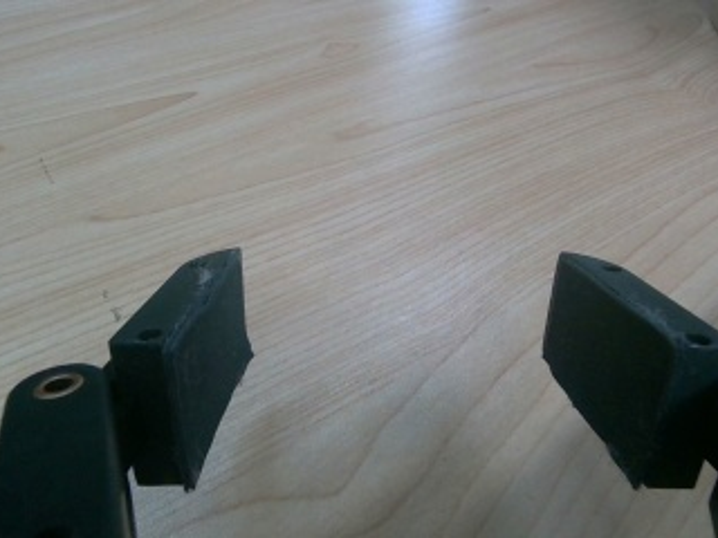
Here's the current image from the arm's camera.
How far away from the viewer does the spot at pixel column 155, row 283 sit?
142 millimetres
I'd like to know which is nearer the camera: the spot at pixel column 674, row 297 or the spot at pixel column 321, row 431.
the spot at pixel column 321, row 431
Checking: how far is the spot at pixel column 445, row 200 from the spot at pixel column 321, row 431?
93 millimetres
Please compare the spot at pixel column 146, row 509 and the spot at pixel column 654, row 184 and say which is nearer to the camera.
the spot at pixel column 146, row 509
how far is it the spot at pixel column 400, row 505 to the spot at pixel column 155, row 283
90 millimetres
